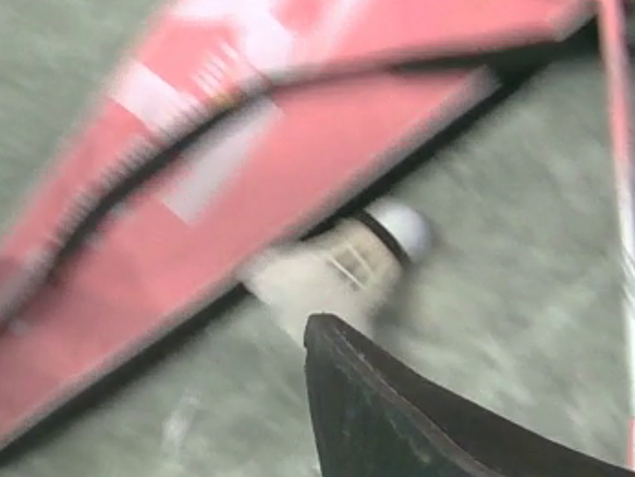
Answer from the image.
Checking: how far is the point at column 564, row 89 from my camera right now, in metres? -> 0.402 metres
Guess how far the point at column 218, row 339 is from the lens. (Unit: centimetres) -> 43.9 centimetres
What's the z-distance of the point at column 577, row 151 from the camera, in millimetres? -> 395 millimetres
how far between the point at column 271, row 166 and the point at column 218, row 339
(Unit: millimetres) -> 99 millimetres
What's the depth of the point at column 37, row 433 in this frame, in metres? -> 0.457 metres
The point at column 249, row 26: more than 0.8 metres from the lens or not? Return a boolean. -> false
